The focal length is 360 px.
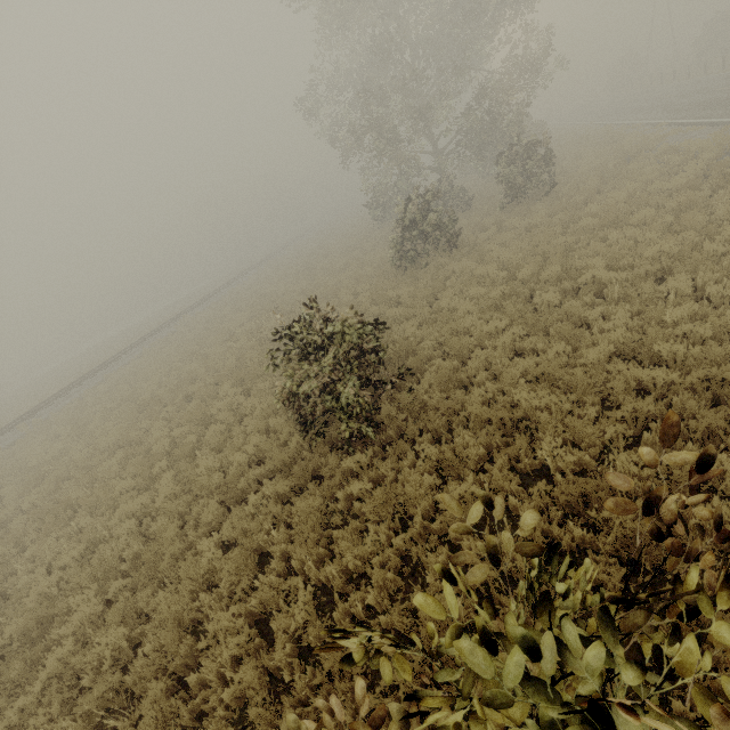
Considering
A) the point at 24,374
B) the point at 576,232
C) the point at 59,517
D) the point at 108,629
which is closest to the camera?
the point at 108,629

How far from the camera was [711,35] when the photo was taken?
33.0 metres

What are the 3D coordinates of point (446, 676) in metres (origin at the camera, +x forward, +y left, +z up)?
(1.78, -0.40, -1.52)

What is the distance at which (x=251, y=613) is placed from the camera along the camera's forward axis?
5.46 metres

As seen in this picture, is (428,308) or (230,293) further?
(230,293)

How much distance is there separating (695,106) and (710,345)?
24.0 m

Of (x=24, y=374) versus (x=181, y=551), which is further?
(x=24, y=374)

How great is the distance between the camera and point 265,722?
4.17 m

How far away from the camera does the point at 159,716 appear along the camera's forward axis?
4.46 meters

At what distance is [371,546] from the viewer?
543cm

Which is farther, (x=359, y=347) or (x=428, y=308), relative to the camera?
(x=428, y=308)

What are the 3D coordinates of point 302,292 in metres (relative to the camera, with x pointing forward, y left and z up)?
(21.61, 3.68, 4.29)

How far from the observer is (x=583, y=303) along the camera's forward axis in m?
8.50

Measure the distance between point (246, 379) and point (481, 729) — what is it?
40.3 ft

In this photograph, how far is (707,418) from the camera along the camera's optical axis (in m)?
4.60

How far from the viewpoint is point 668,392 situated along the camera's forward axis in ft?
18.7

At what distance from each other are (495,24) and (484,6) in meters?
1.13

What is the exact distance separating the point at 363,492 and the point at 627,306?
21.9ft

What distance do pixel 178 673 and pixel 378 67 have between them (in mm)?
27393

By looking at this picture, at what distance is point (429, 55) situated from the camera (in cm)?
2372

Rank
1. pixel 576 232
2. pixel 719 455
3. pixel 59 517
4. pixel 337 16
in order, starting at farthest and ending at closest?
pixel 337 16, pixel 576 232, pixel 59 517, pixel 719 455

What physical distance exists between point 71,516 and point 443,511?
430 inches
